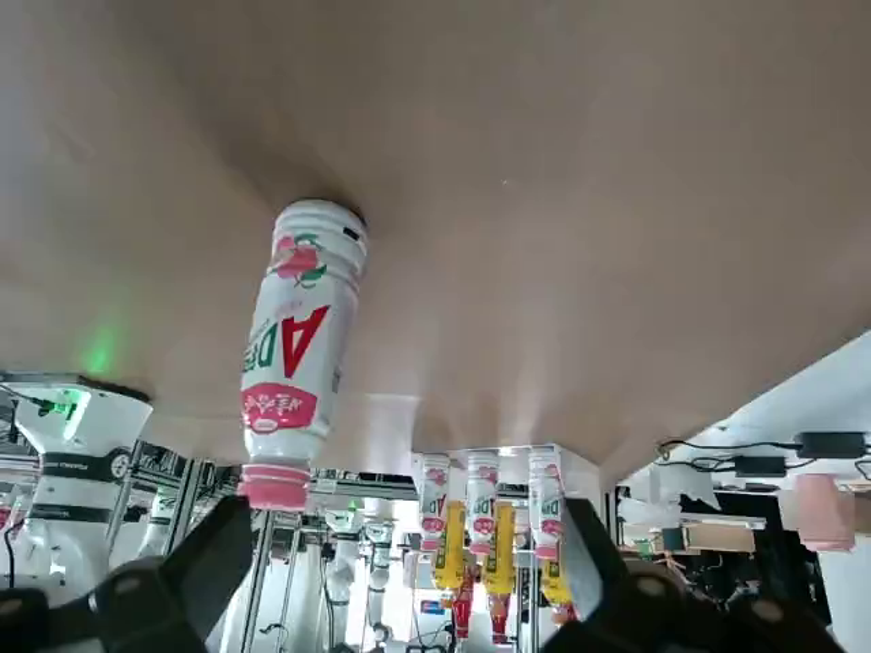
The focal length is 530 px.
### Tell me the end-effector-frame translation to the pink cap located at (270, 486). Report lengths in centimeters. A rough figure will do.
9 to the left; 5 down; 14 forward

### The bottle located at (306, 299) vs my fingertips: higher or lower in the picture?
higher

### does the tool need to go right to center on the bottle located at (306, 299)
nope

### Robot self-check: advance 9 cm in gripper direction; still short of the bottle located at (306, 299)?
yep

